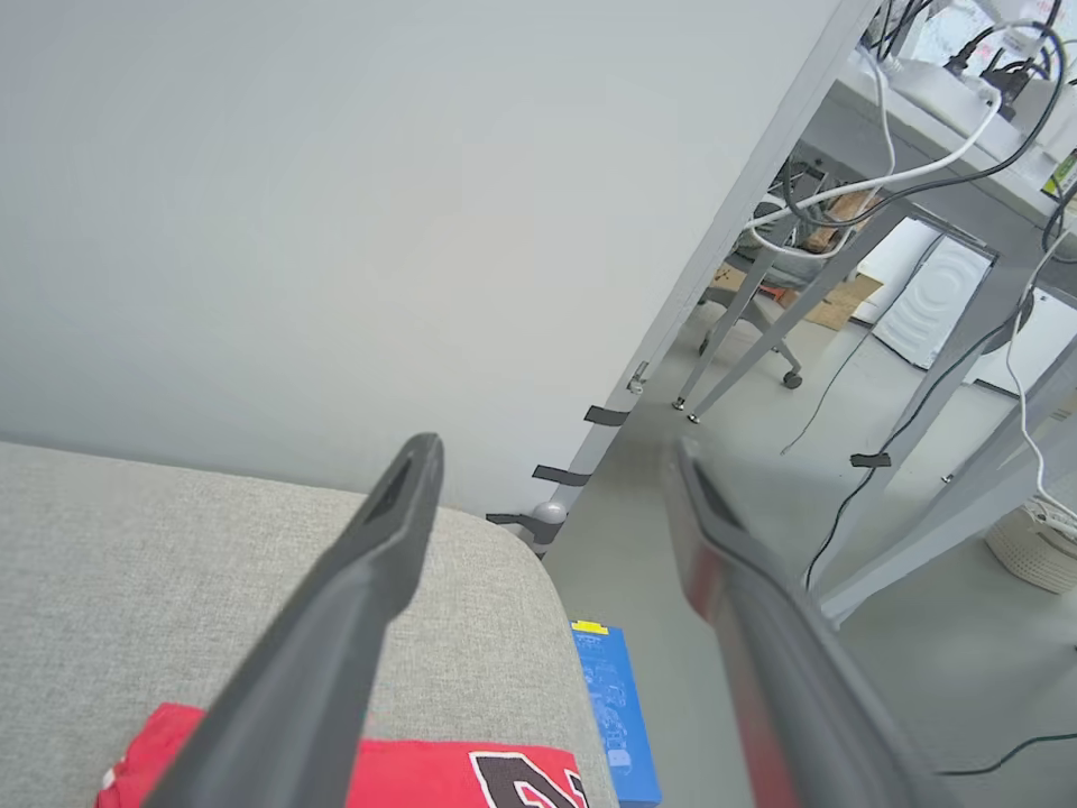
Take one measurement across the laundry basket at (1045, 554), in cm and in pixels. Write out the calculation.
Actual span ≈ 16.1 cm
Edge pixels: (1025, 581), (1062, 533)
Apparent span = sqrt((1062 - 1025)^2 + (581 - 533)^2) = 61 px
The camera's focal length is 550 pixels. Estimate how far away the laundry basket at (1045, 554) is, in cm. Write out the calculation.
Distance from the camera = focal length * actual span / apparent span = 550 * 16.1 / 61 = 145.2 cm
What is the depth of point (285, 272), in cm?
44.3
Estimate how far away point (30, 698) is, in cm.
22.2
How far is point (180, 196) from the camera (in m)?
0.40
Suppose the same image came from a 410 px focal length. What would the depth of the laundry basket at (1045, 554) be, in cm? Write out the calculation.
Distance from the camera = focal length * actual span / apparent span = 410 * 16.1 / 61 = 108.2 cm
